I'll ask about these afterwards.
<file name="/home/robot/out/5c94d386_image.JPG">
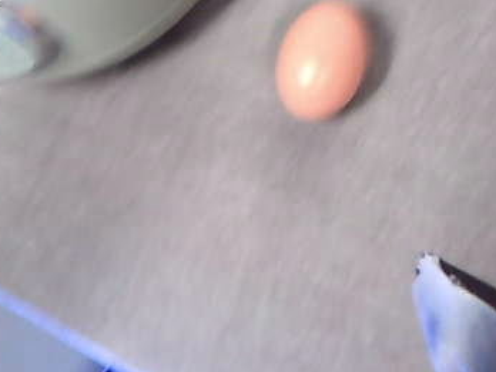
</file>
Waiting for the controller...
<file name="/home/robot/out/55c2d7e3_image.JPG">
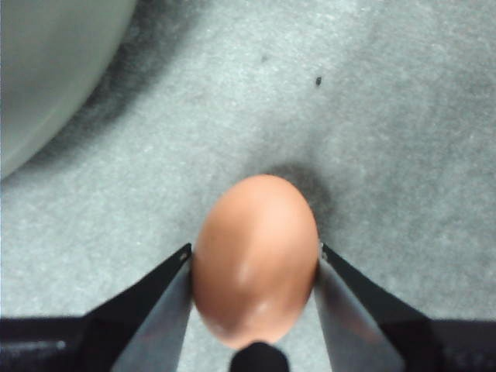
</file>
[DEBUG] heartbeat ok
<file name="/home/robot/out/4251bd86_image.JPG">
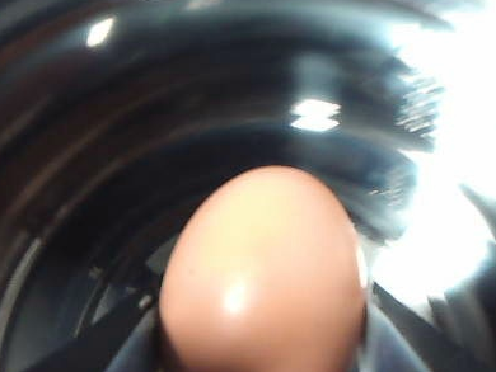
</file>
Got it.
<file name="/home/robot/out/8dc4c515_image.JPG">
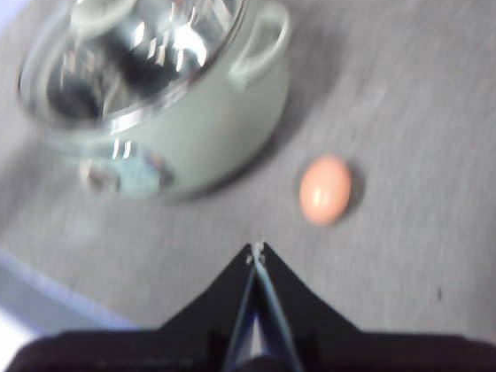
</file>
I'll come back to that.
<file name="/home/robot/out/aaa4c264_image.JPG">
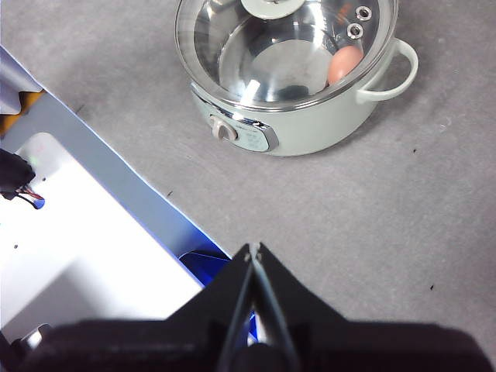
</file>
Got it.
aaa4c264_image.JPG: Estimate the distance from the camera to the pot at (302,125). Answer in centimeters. The image puts the pot at (302,125) at a depth of 37.1 cm.
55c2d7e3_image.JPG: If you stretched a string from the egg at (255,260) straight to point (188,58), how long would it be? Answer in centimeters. The distance separating the egg at (255,260) and point (188,58) is roughly 9.6 cm.
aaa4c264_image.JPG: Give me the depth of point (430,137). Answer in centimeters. Point (430,137) is at a depth of 44.8 cm.
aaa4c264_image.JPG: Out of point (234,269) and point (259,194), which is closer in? Looking at point (234,269) and point (259,194), what sits nearer the lens is point (234,269).
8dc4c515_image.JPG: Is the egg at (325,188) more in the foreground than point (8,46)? Yes
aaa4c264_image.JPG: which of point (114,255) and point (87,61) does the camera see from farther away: Comparing point (87,61) and point (114,255), the more distant object is point (87,61).
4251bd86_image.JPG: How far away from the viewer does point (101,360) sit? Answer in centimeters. The range from the camera to point (101,360) is 9.2 cm.
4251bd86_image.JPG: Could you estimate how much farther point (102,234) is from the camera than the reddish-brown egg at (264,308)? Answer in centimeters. Behind the reddish-brown egg at (264,308), at a greater camera distance, sits point (102,234), by 13.2 cm.
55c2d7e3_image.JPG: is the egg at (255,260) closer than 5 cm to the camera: No
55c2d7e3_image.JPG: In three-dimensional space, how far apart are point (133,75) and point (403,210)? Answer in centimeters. Measured point to point, point (133,75) and point (403,210) are 12.7 cm apart.
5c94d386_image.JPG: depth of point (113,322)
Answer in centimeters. The camera's distance to point (113,322) comes out to 34.9 cm.
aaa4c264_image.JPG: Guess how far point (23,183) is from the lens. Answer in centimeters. Relative to the camera, point (23,183) sits at a depth of 52.3 cm.
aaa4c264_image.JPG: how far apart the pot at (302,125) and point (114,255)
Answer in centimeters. The direct distance between the pot at (302,125) and point (114,255) works out to 31.1 cm.
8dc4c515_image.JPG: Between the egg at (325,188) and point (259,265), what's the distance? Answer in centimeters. The direct distance between the egg at (325,188) and point (259,265) works out to 22.9 cm.
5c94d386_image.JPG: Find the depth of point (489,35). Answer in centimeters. By my estimate, point (489,35) is 32.2 cm from the camera.
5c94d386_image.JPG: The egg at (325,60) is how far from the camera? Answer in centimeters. The depth of the egg at (325,60) is 30.6 cm.
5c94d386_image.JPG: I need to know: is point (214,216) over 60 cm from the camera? No
